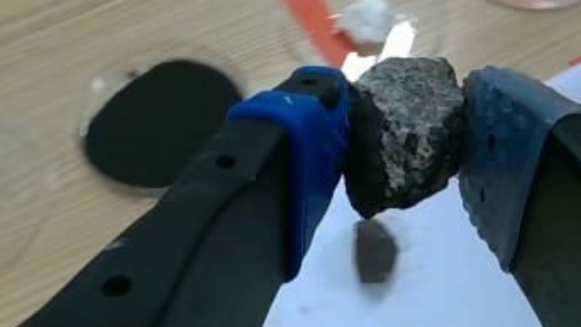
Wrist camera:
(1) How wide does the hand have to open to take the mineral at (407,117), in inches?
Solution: 0.9 in
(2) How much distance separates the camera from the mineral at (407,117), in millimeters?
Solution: 137 mm
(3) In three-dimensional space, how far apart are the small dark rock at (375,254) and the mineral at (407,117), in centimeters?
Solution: 15.7 cm
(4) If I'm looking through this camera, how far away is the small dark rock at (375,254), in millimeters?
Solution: 280 mm
